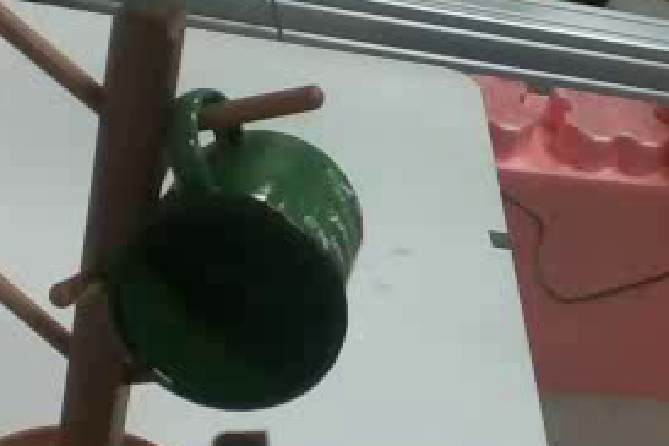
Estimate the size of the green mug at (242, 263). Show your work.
Real span ≈ 10.7 cm
Edges: (188, 399), (294, 137)
Apparent span = √((294 - 188)² + (399 - 137)²) = 283 px
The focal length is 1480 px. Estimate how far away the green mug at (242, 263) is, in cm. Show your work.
Depth = focal length · real span / apparent span = 1480 · 10.7 / 283 = 56.0 cm
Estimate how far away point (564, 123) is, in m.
1.519
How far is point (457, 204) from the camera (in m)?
1.008
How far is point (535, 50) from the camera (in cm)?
134.6
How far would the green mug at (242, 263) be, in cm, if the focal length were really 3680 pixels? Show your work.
Depth = focal length · real span / apparent span = 3680 · 10.7 / 283 = 139.1 cm
